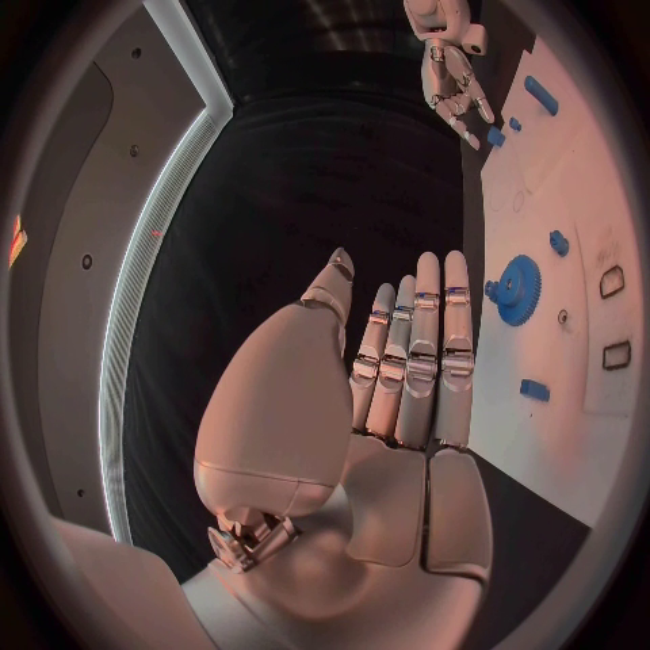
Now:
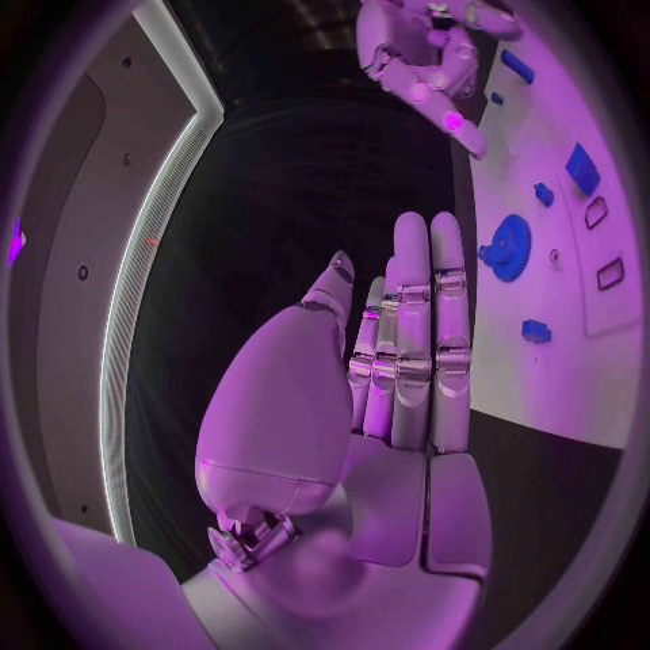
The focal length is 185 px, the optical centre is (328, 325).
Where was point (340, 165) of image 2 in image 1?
[348, 170]
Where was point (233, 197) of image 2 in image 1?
[239, 195]
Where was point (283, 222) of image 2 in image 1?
[288, 225]
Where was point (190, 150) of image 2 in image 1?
[197, 144]
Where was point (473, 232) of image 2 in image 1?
[481, 259]
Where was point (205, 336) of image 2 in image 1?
[207, 334]
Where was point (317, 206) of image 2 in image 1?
[323, 211]
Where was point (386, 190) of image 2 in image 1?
[394, 198]
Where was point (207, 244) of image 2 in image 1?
[212, 241]
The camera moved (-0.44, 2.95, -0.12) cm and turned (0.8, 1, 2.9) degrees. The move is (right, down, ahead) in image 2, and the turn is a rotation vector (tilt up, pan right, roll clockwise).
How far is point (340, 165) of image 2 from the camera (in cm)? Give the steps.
Match in image 1: (348, 170)
Lens distortion: too large to triangulate
Estimated depth ≈ 62.6 cm
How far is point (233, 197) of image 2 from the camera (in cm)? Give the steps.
Match in image 1: (239, 195)
Lens distortion: too large to triangulate
Estimated depth ≈ 72.7 cm
